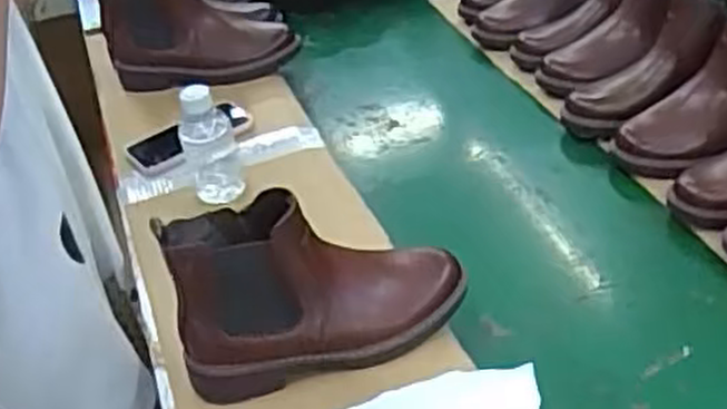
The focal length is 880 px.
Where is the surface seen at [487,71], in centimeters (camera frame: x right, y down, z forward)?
(17.2, -18.5, 123.1)

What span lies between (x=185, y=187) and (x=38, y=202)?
266 millimetres

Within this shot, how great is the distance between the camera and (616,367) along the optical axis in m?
0.76

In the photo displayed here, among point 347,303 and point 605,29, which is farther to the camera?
point 605,29

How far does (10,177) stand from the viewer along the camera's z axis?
28.64 inches

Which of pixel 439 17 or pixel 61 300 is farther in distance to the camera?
pixel 439 17

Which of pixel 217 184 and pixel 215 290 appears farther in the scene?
pixel 217 184

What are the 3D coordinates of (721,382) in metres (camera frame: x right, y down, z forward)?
(0.305, 0.151, 0.744)

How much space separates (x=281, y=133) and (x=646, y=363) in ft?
1.80

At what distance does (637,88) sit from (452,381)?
19.96 inches

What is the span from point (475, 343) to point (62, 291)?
14.35 inches

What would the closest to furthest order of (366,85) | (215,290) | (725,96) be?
1. (215,290)
2. (725,96)
3. (366,85)

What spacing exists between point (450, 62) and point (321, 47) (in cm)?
20.9

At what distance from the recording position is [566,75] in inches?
44.54

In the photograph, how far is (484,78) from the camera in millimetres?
1217

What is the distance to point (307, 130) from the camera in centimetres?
111.5

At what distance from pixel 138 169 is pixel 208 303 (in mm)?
405

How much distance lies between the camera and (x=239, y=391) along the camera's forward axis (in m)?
0.75

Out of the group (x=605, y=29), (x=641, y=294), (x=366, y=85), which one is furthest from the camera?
(x=366, y=85)

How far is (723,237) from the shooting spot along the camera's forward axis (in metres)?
0.87

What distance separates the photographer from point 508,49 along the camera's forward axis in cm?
124.8

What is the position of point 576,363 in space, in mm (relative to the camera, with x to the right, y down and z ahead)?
(187, 140, 773)

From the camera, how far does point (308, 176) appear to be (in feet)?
3.46
